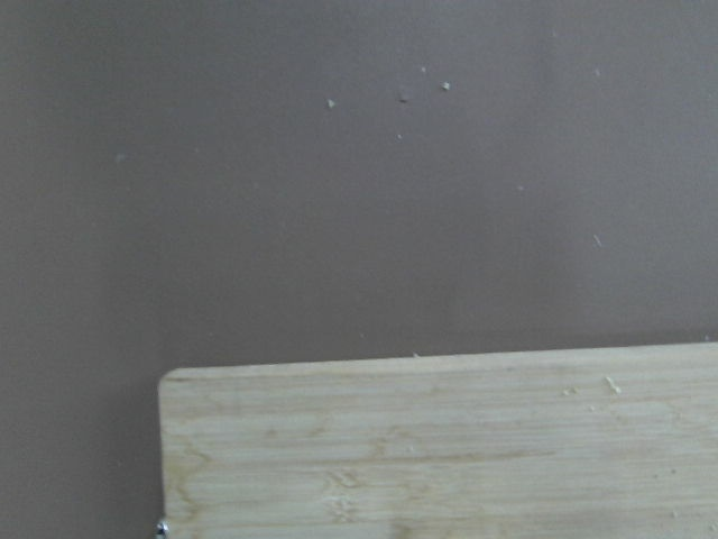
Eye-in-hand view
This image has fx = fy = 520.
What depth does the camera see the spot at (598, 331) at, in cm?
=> roughly 22.8 cm
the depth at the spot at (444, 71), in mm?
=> roughly 227 mm
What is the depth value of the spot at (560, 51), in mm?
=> roughly 226 mm
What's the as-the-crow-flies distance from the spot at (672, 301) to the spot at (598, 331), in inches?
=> roughly 1.4 in
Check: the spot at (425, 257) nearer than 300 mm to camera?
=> yes
